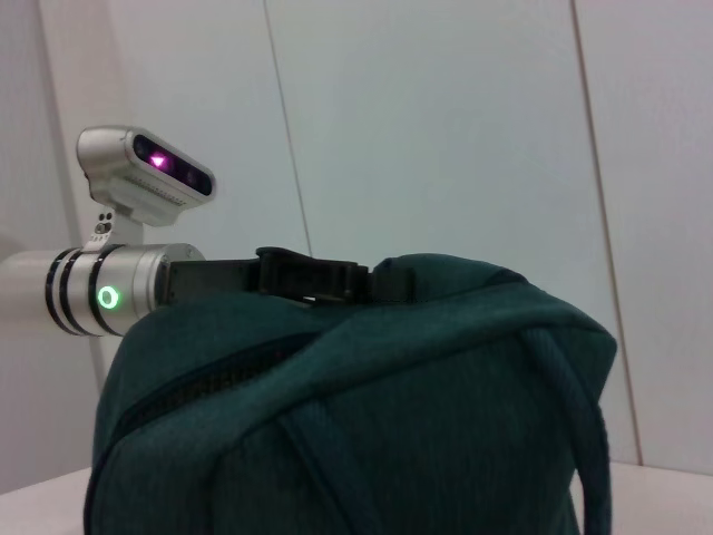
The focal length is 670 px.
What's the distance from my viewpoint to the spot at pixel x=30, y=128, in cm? Somewhere near 127.8 cm.
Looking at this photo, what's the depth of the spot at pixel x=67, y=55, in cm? 118.9 cm, roughly.
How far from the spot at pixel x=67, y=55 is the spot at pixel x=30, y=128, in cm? Roughly 17.8 cm in a straight line.
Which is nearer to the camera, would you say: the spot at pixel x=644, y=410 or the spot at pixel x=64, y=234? Going with the spot at pixel x=644, y=410.
